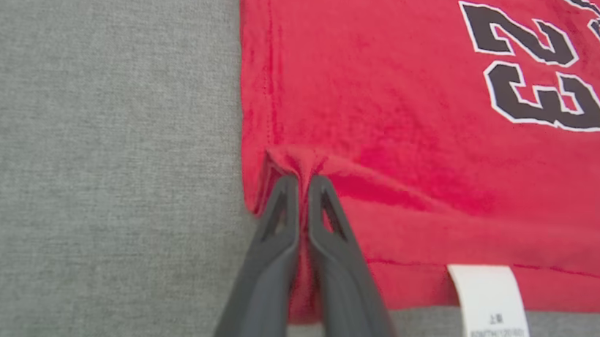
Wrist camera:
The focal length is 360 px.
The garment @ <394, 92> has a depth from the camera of 192 mm.
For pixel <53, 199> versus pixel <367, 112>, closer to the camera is pixel <53, 199>.
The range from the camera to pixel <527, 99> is 208 mm.
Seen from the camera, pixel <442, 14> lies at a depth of 226 mm.
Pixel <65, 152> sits 152 mm from the camera.
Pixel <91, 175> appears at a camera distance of 150 mm.
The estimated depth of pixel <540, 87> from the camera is 214 mm.
